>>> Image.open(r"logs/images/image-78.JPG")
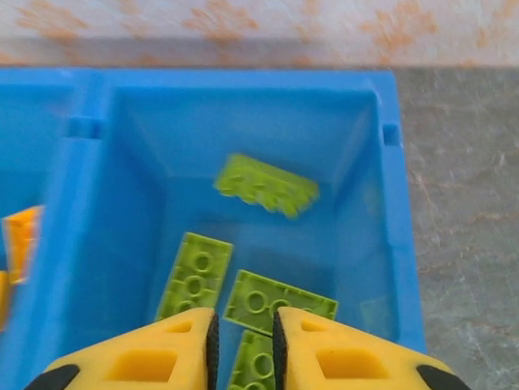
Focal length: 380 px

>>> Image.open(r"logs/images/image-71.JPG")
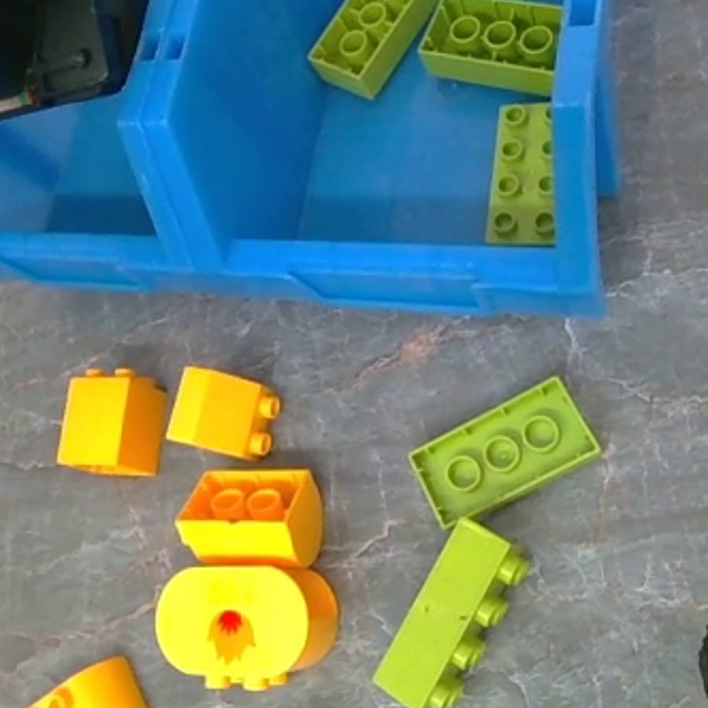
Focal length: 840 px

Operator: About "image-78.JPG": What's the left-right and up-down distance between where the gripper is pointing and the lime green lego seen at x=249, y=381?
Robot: Approximately 2 millimetres to the right and 125 millimetres down.
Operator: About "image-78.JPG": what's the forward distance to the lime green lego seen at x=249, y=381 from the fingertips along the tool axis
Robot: Looks like 75 millimetres.
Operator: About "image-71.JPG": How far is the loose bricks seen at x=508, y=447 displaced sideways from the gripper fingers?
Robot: I'd say 77 millimetres to the right.
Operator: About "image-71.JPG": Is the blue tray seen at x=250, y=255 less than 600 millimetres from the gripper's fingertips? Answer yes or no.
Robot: Yes.
